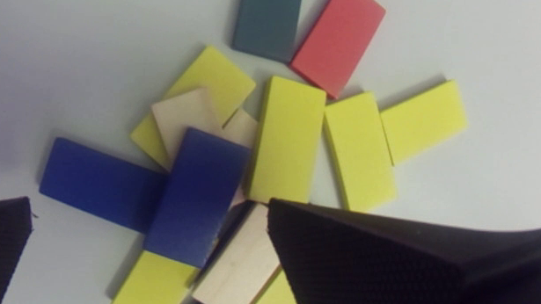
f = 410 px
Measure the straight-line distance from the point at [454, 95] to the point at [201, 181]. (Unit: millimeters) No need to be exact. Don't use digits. One hundred seven millimetres.
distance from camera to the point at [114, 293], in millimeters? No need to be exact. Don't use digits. One hundred thirty-four millimetres.
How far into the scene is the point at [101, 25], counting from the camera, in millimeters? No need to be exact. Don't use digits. One hundred twenty-seven millimetres.
